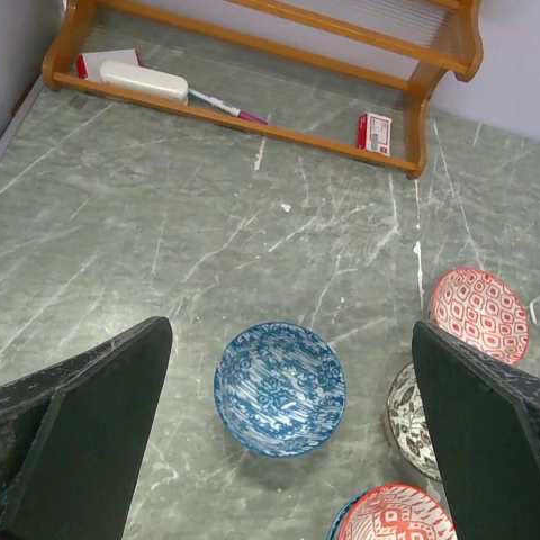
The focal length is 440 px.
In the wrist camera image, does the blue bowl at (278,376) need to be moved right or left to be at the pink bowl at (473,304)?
right
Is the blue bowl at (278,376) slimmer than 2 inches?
no
